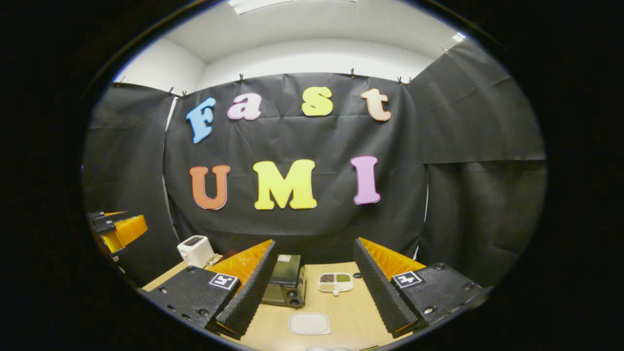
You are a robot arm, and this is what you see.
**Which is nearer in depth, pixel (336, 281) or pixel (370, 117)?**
pixel (336, 281)

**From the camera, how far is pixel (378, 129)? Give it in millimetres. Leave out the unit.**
870

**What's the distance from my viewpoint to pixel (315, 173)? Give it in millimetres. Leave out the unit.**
855

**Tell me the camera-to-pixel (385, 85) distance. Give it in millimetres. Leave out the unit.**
891

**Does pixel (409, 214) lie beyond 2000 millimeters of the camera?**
nope

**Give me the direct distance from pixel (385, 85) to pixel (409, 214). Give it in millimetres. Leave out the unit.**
1071

